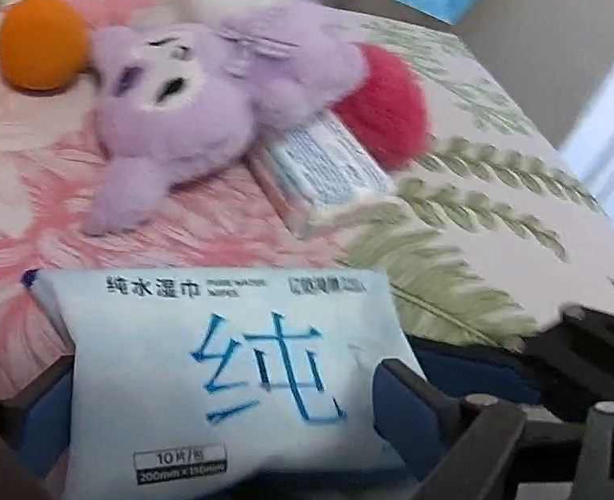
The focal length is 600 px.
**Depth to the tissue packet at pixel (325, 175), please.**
22.3 centimeters

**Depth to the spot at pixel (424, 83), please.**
35.3 centimeters

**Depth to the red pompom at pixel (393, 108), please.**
25.4 centimeters

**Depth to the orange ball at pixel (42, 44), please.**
21.4 centimeters

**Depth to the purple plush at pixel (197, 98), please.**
20.0 centimeters

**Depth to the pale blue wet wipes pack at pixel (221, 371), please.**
15.0 centimeters

